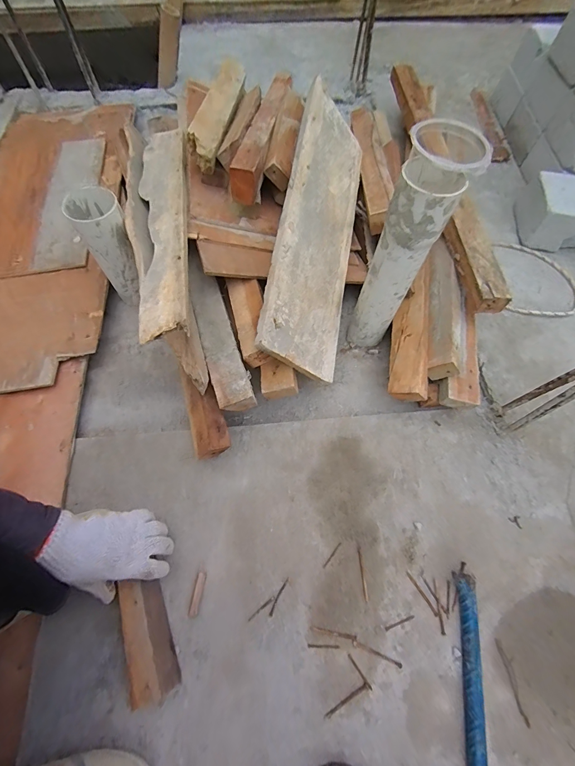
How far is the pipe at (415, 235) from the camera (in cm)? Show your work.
Edge pixels: (443, 119), (371, 348)
True size: about 40.8 cm
Size in pixels = sqrt((443 - 371)^2 + (348 - 119)^2) = 240 px
Focal length: about 320 px
Distance = focal length * true size / size in pixels = 320 * 40.8 / 240 = 54.4 cm
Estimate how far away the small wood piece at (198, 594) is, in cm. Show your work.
Edge pixels: (203, 571), (191, 618)
True size: about 7.6 cm
Size in pixels = sqrt((203 - 191)^2 + (618 - 571)^2) = 49 px
Distance = focal length * true size / size in pixels = 320 * 7.6 / 49 = 49.6 cm
